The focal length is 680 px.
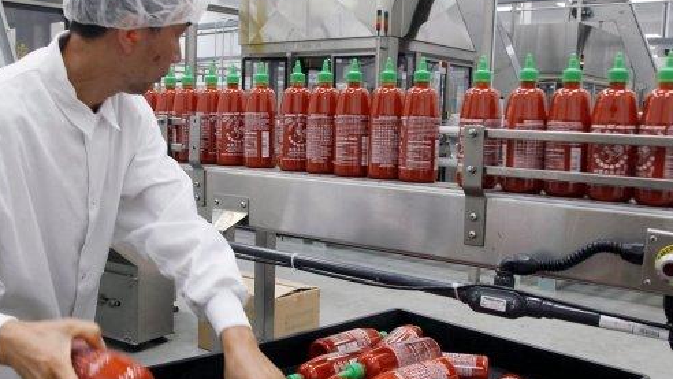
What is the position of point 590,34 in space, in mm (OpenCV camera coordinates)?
(2550, -1552, 6915)

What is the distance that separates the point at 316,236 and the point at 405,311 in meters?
0.31

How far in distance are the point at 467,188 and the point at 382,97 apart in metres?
0.32

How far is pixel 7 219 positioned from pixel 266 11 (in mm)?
4631

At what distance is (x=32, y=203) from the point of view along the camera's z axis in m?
1.28

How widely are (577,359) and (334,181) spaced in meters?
0.62

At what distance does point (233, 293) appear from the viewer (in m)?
1.27

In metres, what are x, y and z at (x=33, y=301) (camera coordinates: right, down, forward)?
(-0.61, 0.23, 1.34)

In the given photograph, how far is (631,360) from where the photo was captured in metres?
3.76

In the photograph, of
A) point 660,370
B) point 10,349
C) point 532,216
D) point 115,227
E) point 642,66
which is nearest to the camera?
point 10,349

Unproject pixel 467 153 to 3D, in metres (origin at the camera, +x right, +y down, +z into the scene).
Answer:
(0.25, -0.07, 1.29)

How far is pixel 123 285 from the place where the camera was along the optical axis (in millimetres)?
3498

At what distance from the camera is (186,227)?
4.56ft

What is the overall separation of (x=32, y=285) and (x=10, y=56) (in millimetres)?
3006

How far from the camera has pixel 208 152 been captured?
6.20 ft

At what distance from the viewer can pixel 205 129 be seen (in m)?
1.88

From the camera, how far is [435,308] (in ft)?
15.3

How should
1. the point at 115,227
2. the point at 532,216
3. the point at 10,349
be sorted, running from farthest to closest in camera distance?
the point at 115,227, the point at 532,216, the point at 10,349

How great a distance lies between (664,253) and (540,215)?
214 mm

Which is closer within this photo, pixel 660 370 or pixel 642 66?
pixel 660 370

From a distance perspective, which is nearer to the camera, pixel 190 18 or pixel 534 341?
pixel 190 18

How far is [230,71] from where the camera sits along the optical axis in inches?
74.5

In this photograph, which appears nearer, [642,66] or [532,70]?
[532,70]
